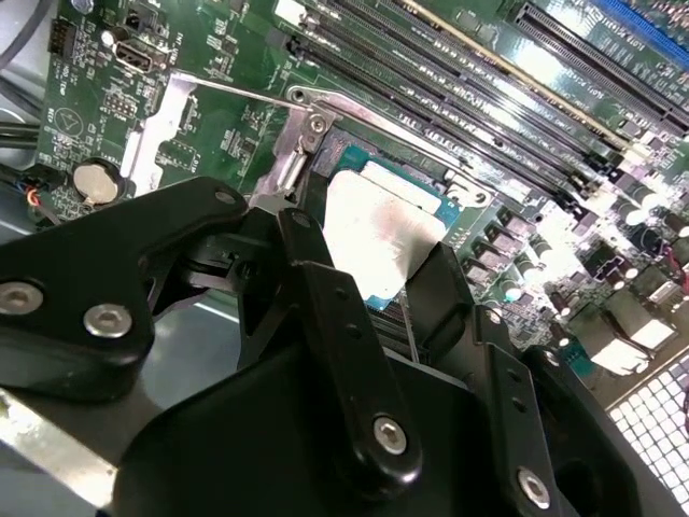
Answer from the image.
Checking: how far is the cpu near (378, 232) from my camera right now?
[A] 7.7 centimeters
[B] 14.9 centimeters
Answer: B
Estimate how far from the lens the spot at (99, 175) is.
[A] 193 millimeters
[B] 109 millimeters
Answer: A
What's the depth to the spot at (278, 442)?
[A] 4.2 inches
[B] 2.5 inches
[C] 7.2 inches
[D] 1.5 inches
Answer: B
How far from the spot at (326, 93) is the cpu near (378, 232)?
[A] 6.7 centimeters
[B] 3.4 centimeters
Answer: A
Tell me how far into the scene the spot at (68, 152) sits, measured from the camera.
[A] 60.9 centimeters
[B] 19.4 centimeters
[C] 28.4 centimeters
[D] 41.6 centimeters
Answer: B
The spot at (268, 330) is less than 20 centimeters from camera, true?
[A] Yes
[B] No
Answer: A
